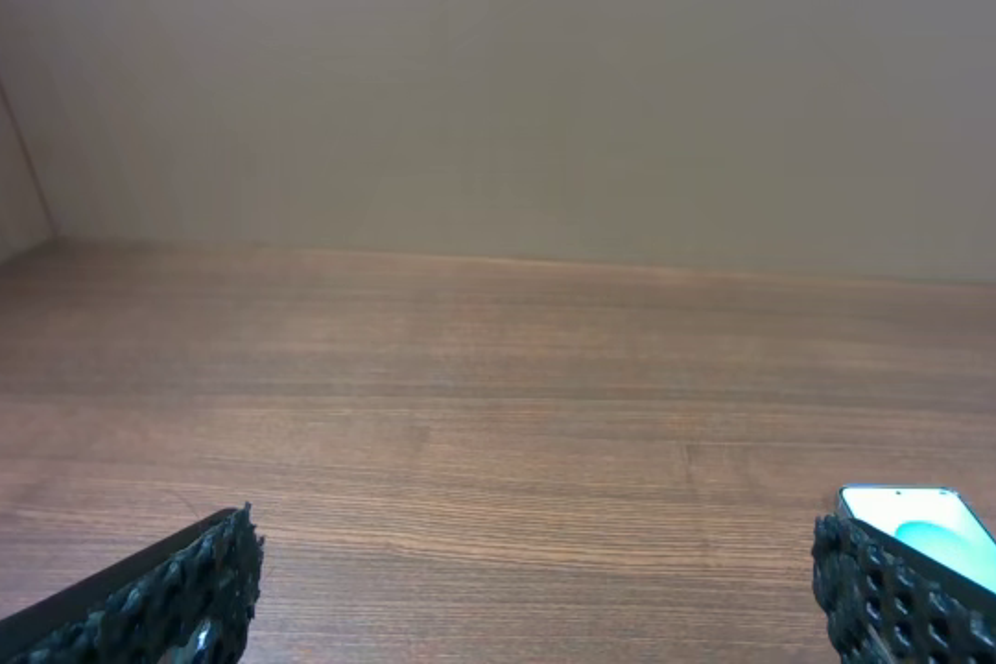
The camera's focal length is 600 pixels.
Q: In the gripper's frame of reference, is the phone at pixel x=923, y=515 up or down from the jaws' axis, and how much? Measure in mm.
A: Down 161 millimetres.
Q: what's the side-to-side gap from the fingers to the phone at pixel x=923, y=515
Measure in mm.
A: Right 206 millimetres.
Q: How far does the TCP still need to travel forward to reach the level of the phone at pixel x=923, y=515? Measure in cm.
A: About 17.8 centimetres.
